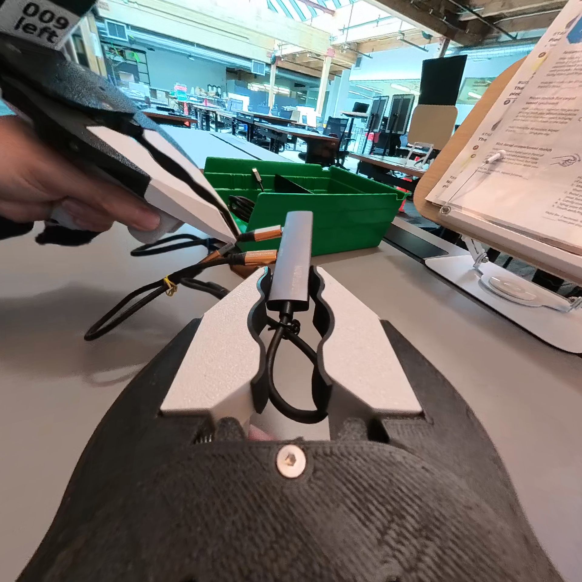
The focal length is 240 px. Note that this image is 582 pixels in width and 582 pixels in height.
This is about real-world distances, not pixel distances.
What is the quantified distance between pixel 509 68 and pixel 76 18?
482 millimetres

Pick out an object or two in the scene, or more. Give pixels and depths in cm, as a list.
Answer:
- hub [291,255]: 15.1 cm

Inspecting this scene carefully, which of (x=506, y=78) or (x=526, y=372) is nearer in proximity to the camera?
(x=526, y=372)

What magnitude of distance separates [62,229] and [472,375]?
0.383m

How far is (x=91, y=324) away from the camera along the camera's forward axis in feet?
0.723

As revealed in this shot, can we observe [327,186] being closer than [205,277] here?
No

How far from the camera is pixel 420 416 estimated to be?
6.2 cm

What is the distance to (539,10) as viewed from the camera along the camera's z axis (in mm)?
4486

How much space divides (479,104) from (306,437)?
0.482 m

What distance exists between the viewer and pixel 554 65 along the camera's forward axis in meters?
0.297

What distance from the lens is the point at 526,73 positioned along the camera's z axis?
0.315 m

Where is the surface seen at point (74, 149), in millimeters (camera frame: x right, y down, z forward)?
(-118, -77, 133)

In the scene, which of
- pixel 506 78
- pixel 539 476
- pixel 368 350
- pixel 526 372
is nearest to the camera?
pixel 368 350

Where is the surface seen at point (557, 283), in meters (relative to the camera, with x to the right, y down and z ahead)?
(1.476, -0.039, 1.354)

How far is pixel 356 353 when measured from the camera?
0.079 m

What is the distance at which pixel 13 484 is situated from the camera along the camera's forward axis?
12.8 centimetres

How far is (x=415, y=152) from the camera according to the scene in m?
3.180
